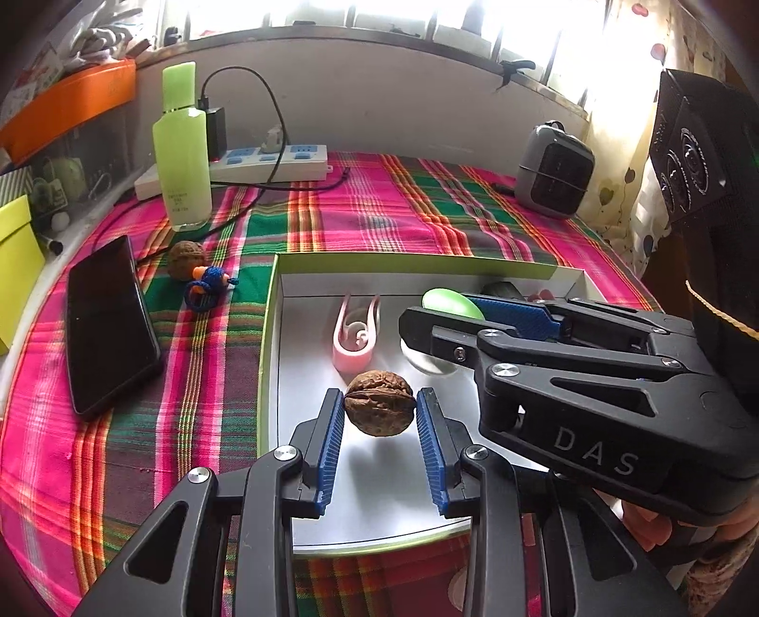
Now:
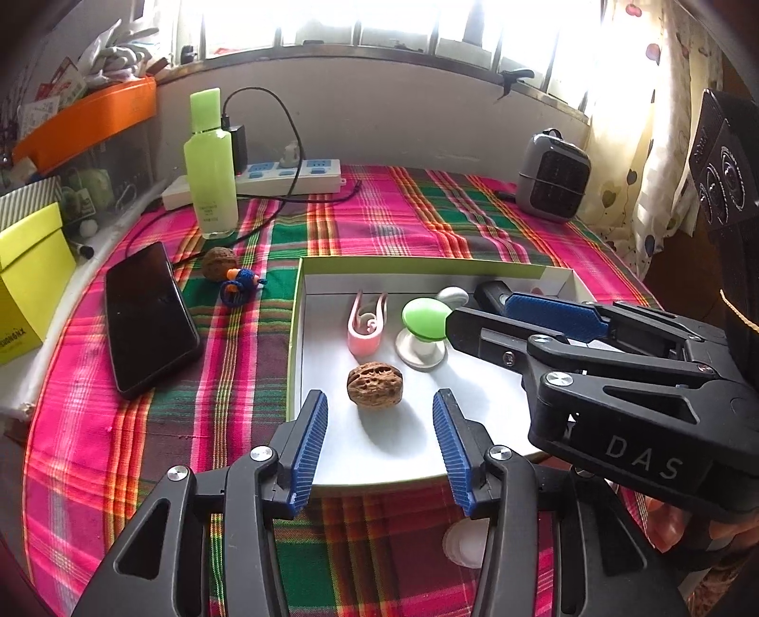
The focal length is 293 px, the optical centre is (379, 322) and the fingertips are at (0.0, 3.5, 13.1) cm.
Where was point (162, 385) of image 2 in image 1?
[121, 406]
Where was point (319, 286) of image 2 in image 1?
[299, 287]
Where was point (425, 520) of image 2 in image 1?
[428, 570]
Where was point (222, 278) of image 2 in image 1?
[187, 277]
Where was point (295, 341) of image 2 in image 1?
[269, 355]
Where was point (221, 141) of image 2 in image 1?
[193, 120]
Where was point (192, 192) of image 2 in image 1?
[161, 179]
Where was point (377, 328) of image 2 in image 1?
[369, 341]
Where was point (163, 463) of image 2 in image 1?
[126, 499]
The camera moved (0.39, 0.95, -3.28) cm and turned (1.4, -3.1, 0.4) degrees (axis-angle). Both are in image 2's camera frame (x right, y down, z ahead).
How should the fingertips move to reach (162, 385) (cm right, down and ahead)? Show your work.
Match in image 1: (121, 406)
Lens distortion: too large to triangulate
Estimated depth ≈ 15.1 cm
Right of the camera ≈ -14.3 cm
Down from the camera ≈ 4.1 cm
Offset = (right, down, depth) - fingertips = (-14.3, 4.1, 15.1) - (0.0, 3.5, 13.1) = (-14.3, 0.6, 2.0) cm
Is that point where the fingertips would close? no
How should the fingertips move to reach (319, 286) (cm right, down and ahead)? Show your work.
Match in image 1: (299, 287)
Lens distortion: small
Without the rotation = (299, 287) rotated by (-1.4, 3.1, -0.4) degrees = (316, 295)
Shift in y = 295 - 286 = 9 px, too small to triangulate
Estimated depth ≈ 20.9 cm
Right of the camera = (x - centre x) · depth / focal length = (319 - 379) · 20.9 / 293 = -4.3 cm
Down from the camera = (y - centre y) · depth / focal length = (286 - 322) · 20.9 / 293 = -2.6 cm
Offset = (right, down, depth) - fingertips = (-4.3, -2.6, 20.9) - (0.0, 3.5, 13.1) = (-4.3, -6.1, 7.8) cm
Is that point where the fingertips would close? no
